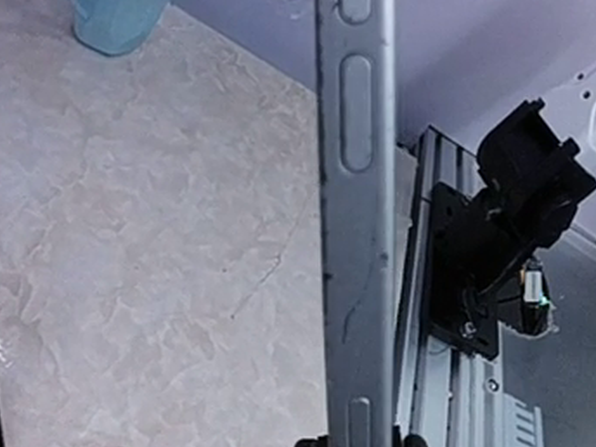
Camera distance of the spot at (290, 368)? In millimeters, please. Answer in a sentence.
Relative to the camera, the spot at (290, 368) sits at a depth of 357 millimeters.
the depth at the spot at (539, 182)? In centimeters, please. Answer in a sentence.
The depth of the spot at (539, 182) is 41.4 centimeters.
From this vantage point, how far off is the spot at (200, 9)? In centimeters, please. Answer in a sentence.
The distance between the lens and the spot at (200, 9) is 66.4 centimeters.
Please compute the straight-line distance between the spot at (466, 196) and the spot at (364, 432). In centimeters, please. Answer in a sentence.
Measured point to point, the spot at (466, 196) and the spot at (364, 432) are 57.9 centimeters apart.
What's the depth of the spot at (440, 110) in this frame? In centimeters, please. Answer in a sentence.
The spot at (440, 110) lies at roughly 67.5 centimeters from the camera.
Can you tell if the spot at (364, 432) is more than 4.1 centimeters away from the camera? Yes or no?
yes
